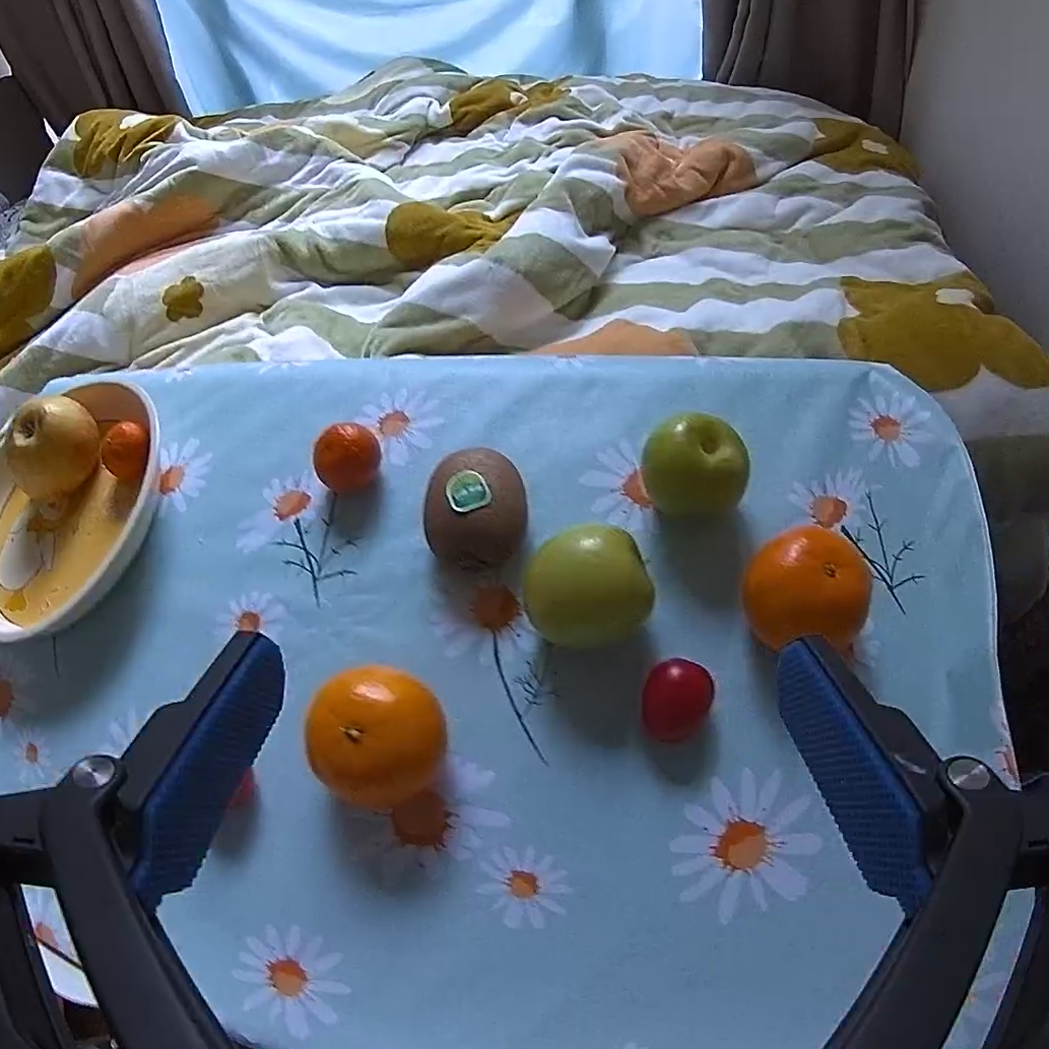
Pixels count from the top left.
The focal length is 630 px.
Q: From the camera's view, which side of the brown kiwi faces away from the tomato located at (677, 695), right or left, so a sideways reach there won't hit the tomato located at (677, 695)?
A: left
Q: To put a marker next to the tomato located at (677, 695) on the side farthest from the brown kiwi, should it go on the left or right of the tomato located at (677, 695) in the photo?
A: right
